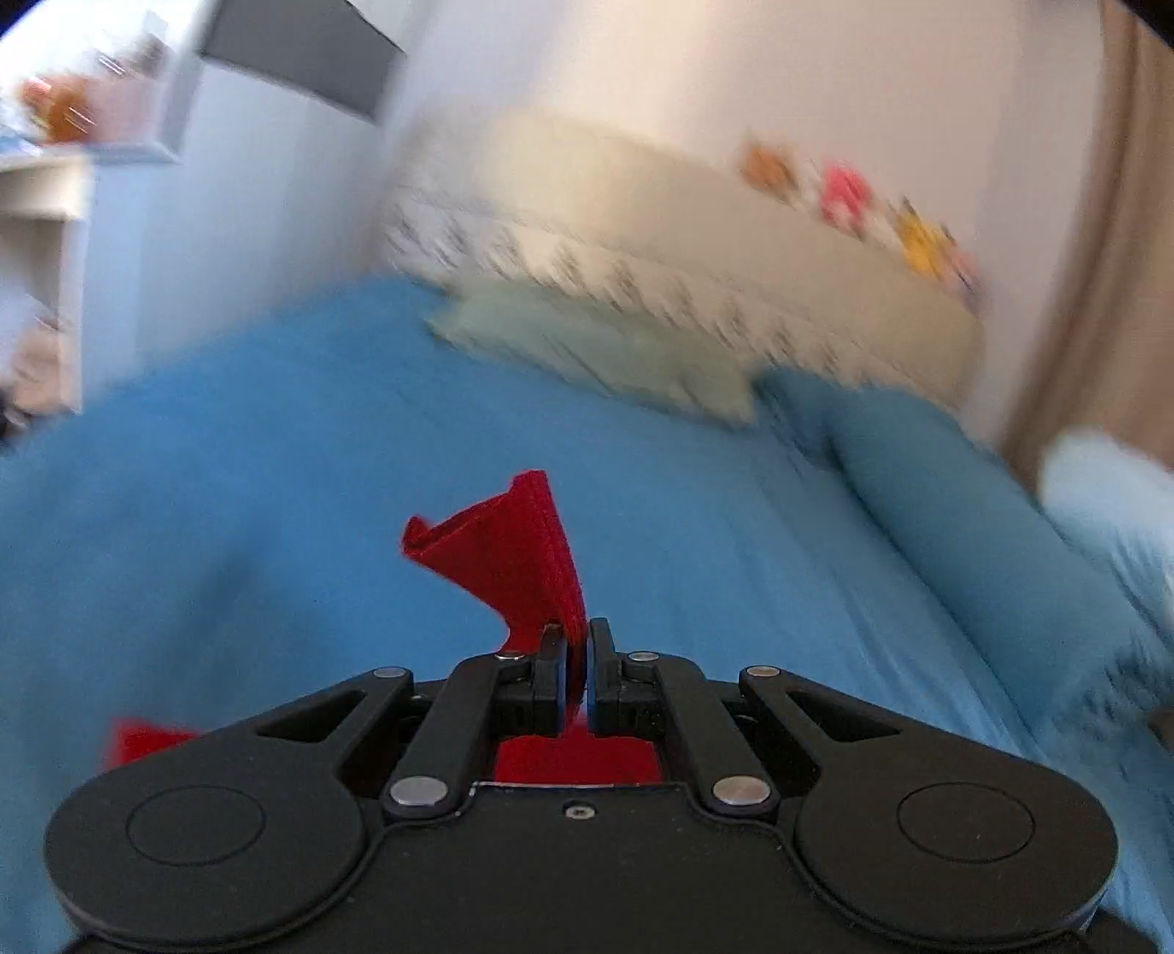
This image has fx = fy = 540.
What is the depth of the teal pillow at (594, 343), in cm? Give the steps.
Physical size ~ 65.6 cm
Endpoints: (456, 302), (751, 390)
Apparent size = sqrt((751 - 456)**2 + (390 - 302)**2) = 308 px
Depth = focal length * physical size / apparent size = 540 * 65.6 / 308 = 115.0 cm
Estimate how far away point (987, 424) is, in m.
1.213
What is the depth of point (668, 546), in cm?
60.0
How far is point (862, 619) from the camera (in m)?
0.579
